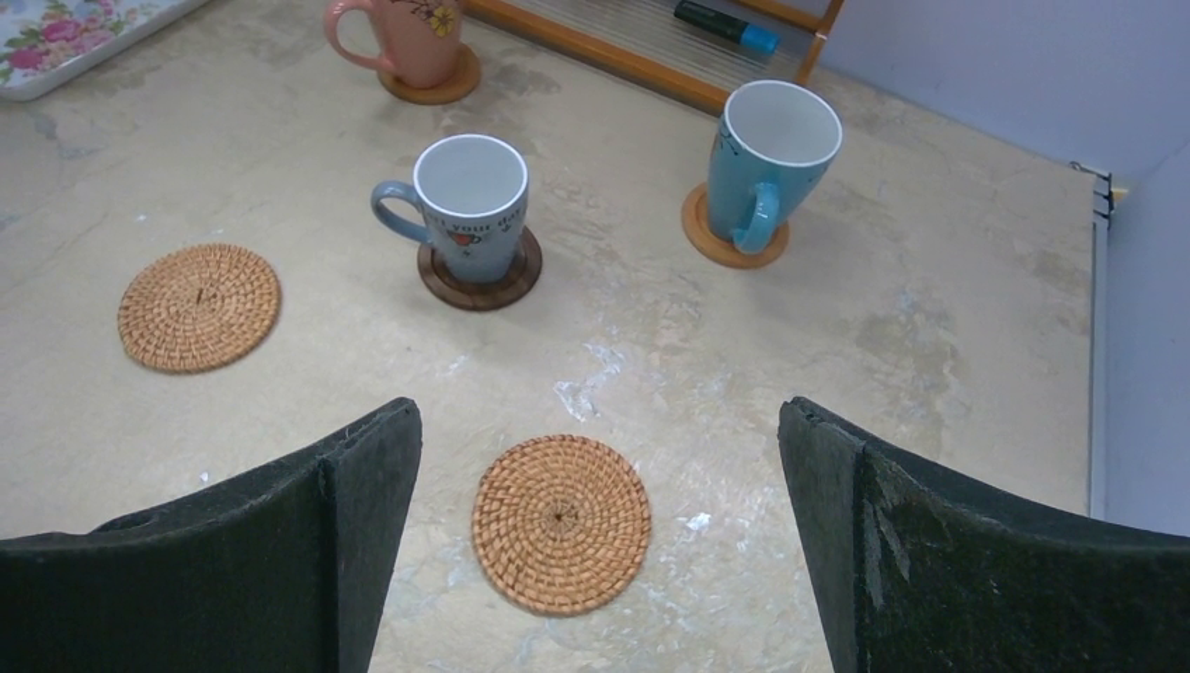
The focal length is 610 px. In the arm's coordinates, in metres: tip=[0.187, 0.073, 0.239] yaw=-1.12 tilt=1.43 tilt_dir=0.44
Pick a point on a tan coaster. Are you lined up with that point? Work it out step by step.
Tan coaster: at (559, 518)
Spot straight below the gripper: (562, 576)
Error right in the image ≈ -0.003 m
Error up in the image ≈ 0.033 m
Image right, in the arm's axes = (cos(yaw), sin(yaw)) = (cos(-1.12), sin(-1.12)) = (0.436, -0.900)
Image up, in the arm's axes = (-sin(yaw), cos(yaw)) = (0.900, 0.436)
Move = error right × image right + error up × image up = -0.003 × (0.436, -0.900) + 0.033 × (0.900, 0.436) = (0.028, 0.017) m
New position = tip + move = (0.187, 0.073) + (0.028, 0.017) = (0.215, 0.090) m
Distance to move = √(0.028² + 0.017²) = 0.033 m
Lined up (within 0.02 m)? 0.033 ≥ 0.02, so no
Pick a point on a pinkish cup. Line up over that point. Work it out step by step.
Pinkish cup: at (418, 34)
Spot straight below the gripper: (562, 576)
Error right in the image ≈ -0.128 m
Error up in the image ≈ 0.382 m
Image right, in the arm's axes = (cos(yaw), sin(yaw)) = (cos(-1.12), sin(-1.12)) = (0.436, -0.900)
Image up, in the arm's axes = (-sin(yaw), cos(yaw)) = (0.900, 0.436)
Move = error right × image right + error up × image up = -0.128 × (0.436, -0.900) + 0.382 × (0.900, 0.436) = (0.288, 0.282) m
New position = tip + move = (0.187, 0.073) + (0.288, 0.282) = (0.475, 0.355) m
Distance to move = √(0.288² + 0.282²) = 0.403 m
Already lined up (within 0.02 m)? 0.403 ≥ 0.02, so no
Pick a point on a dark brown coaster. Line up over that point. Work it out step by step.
Dark brown coaster: at (473, 297)
Spot straight below the gripper: (562, 576)
Error right in the image ≈ -0.069 m
Error up in the image ≈ 0.182 m
Image right, in the arm's axes = (cos(yaw), sin(yaw)) = (cos(-1.12), sin(-1.12)) = (0.436, -0.900)
Image up, in the arm's axes = (-sin(yaw), cos(yaw)) = (0.900, 0.436)
Move = error right × image right + error up × image up = -0.069 × (0.436, -0.900) + 0.182 × (0.900, 0.436) = (0.134, 0.141) m
New position = tip + move = (0.187, 0.073) + (0.134, 0.141) = (0.321, 0.214) m
Distance to move = √(0.134² + 0.141²) = 0.195 m
Already lined up (within 0.02 m)? 0.195 ≥ 0.02, so no
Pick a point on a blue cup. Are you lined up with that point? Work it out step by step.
Blue cup: at (779, 140)
Spot straight below the gripper: (562, 576)
Error right in the image ≈ 0.144 m
Error up in the image ≈ 0.291 m
Image right, in the arm's axes = (cos(yaw), sin(yaw)) = (cos(-1.12), sin(-1.12)) = (0.436, -0.900)
Image up, in the arm's axes = (-sin(yaw), cos(yaw)) = (0.900, 0.436)
Move = error right × image right + error up × image up = 0.144 × (0.436, -0.900) + 0.291 × (0.900, 0.436) = (0.325, -0.003) m
New position = tip + move = (0.187, 0.073) + (0.325, -0.003) = (0.512, 0.070) m
Distance to move = √(0.325² + (-0.003)²) = 0.325 m
Lined up (within 0.02 m)? 0.325 ≥ 0.02, so no
